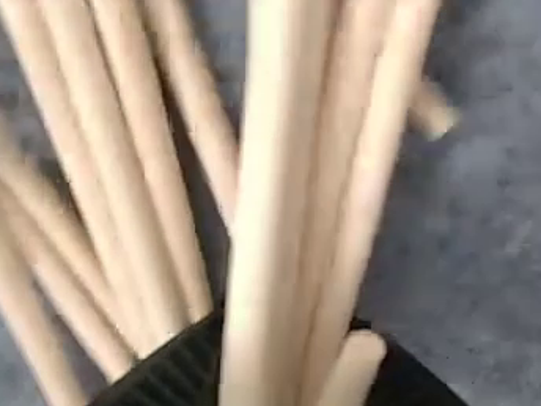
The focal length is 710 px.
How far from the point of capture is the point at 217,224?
11.5cm

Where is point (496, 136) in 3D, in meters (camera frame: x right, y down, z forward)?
(0.033, -0.010, 0.102)

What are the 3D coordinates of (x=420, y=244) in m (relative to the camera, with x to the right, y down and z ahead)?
(0.024, 0.007, 0.112)

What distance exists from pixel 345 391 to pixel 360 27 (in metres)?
0.053

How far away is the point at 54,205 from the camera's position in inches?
4.47

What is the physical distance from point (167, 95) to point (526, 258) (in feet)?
0.202

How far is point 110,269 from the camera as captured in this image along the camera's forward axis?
0.115 m

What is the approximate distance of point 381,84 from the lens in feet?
0.298

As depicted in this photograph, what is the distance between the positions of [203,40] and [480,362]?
72 millimetres

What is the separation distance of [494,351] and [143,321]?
0.197 ft

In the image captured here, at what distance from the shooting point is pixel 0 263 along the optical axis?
0.379 ft

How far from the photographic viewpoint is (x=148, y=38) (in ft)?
0.331

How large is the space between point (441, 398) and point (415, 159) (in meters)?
0.035

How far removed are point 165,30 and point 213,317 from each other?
0.154 feet

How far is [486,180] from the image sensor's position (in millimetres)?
105

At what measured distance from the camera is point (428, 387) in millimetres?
103

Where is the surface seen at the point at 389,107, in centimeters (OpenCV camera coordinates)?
(1.5, -1.2, 9.1)

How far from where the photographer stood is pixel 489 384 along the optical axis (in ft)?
0.408
